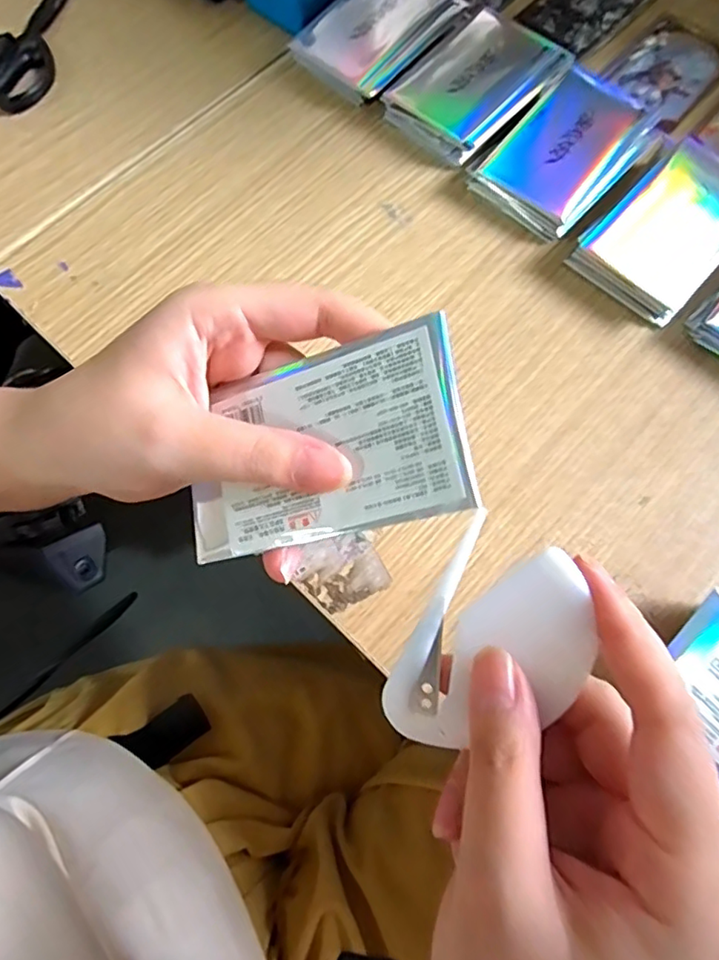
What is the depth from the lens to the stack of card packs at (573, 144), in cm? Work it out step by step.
Opposite edges: (623, 92), (506, 214)
Actual size parallel to the image plane ≈ 9.7 cm
Size in the image = √((623 - 506)² + (214 - 92)²) = 169 px
Focal length ≈ 580 px
Distance = focal length × actual size / size in the image = 580 × 9.7 / 169 = 33.3 cm
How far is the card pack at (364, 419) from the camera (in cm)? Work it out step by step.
Opposite edges: (191, 488), (465, 431)
Actual size parallel to the image plane ≈ 8.8 cm
Size in the image = √((465 - 191)² + (488 - 431)²) = 280 px
Distance = focal length × actual size / size in the image = 580 × 8.8 / 280 = 18.2 cm
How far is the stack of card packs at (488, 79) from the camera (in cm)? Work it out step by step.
Opposite edges: (414, 142), (537, 34)
Actual size parallel to the image plane ≈ 9.9 cm
Size in the image = √((537 - 414)² + (142 - 34)²) = 164 px
Distance = focal length × actual size / size in the image = 580 × 9.9 / 164 = 35.0 cm
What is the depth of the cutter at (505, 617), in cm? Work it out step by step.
Opposite edges: (555, 547), (448, 748)
Actual size parallel to the image plane ≈ 6.6 cm
Size in the image = √((555 - 448)² + (748 - 547)²) = 228 px
Distance = focal length × actual size / size in the image = 580 × 6.6 / 228 = 16.8 cm
